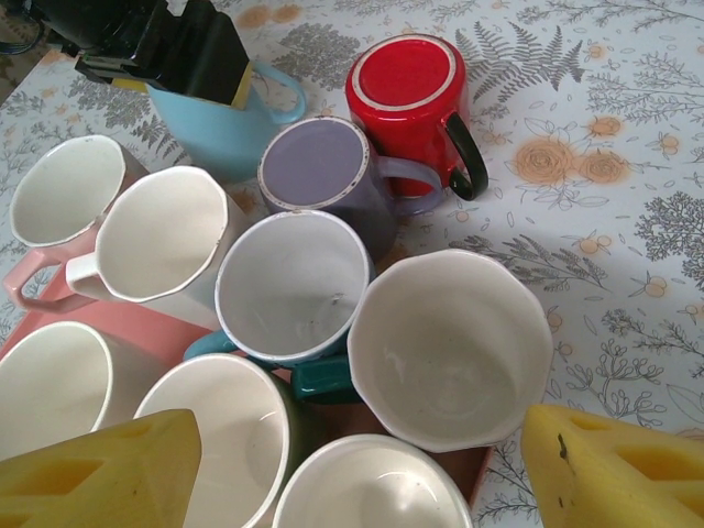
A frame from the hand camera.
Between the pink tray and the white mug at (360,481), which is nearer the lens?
The white mug
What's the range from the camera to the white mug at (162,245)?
0.277 metres
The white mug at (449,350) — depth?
0.268 metres
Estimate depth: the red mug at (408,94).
0.277 metres
